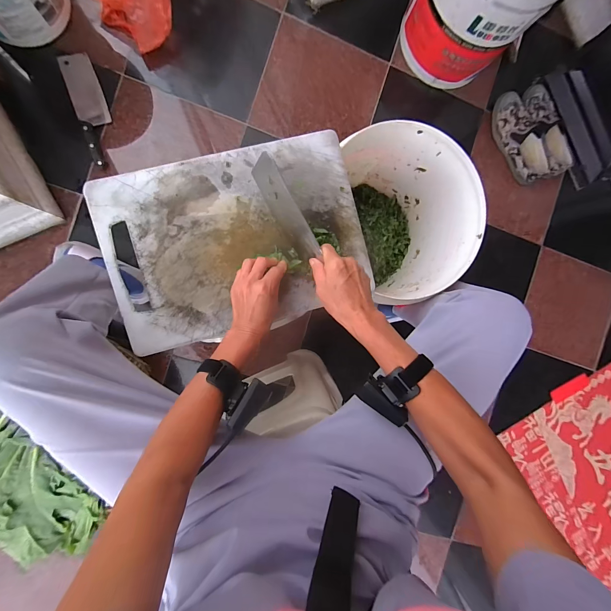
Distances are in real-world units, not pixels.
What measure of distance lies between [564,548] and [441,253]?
1.714 feet

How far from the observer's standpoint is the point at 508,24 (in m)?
0.640

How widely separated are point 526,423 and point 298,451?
34.27 inches

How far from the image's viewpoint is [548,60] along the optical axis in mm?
944

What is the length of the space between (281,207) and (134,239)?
23.8 cm

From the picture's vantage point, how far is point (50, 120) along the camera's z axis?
93.6 centimetres

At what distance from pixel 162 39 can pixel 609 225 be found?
4.639 feet

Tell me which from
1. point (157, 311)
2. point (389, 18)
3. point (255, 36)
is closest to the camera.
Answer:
point (157, 311)

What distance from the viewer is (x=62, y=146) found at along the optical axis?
98.3cm

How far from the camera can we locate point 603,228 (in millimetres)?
1008

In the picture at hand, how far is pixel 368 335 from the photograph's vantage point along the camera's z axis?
364 mm

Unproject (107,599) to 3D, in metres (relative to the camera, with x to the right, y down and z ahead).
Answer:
(-0.143, 0.213, 0.221)

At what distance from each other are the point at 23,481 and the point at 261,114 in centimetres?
96.5

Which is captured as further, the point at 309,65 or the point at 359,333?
the point at 309,65

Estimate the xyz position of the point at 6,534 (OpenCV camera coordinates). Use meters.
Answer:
(-0.625, 0.480, 0.640)

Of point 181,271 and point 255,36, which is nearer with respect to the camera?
point 181,271

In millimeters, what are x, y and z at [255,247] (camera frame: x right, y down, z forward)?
(-81, -94, 492)

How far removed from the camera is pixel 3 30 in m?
0.688

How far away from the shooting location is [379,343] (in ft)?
1.178

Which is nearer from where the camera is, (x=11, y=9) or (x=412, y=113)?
(x=11, y=9)

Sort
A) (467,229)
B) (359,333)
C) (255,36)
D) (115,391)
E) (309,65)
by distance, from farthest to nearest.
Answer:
(255,36) → (309,65) → (467,229) → (115,391) → (359,333)

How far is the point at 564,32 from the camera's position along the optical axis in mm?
895

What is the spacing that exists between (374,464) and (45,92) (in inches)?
50.17
